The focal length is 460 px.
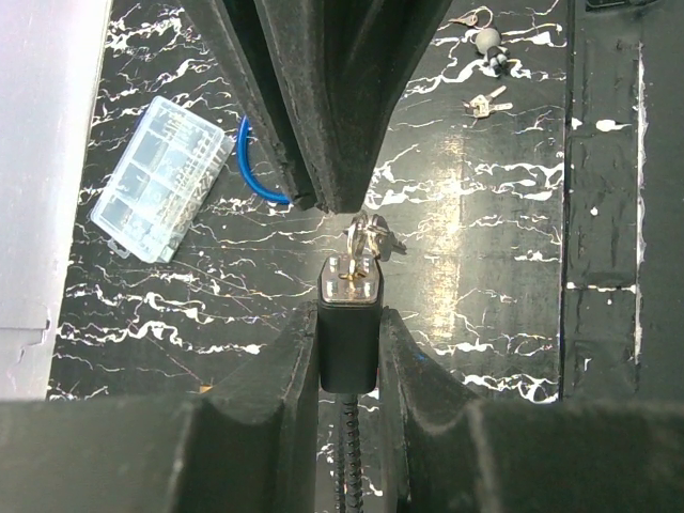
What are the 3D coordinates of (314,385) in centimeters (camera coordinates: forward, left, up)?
(8.4, 0.5, -2.3)

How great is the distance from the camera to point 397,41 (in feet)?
0.341

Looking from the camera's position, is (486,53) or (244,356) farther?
(244,356)

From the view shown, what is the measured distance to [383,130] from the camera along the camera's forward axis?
11.2 centimetres

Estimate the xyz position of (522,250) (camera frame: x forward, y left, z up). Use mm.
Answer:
(471, -186, 6)

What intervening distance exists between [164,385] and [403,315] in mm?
339

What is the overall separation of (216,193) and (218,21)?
22.08 inches

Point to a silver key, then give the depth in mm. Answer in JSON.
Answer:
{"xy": [364, 237], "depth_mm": 139}

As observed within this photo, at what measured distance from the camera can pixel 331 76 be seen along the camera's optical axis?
0.304 ft

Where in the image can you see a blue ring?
(255, 171)

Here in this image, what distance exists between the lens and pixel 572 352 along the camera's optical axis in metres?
0.439

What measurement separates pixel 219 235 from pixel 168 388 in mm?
213

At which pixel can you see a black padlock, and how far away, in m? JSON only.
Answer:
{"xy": [348, 347], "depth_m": 0.126}

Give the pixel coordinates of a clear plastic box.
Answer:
[159,179]

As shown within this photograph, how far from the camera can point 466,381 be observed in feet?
1.544

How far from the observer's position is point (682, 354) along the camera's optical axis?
40.2 centimetres

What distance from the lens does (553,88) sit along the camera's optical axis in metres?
0.485

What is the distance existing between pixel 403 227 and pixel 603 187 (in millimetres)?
207

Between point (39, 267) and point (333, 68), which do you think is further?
point (39, 267)

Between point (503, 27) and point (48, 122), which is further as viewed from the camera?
point (48, 122)

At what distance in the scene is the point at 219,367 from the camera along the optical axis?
58.7 cm
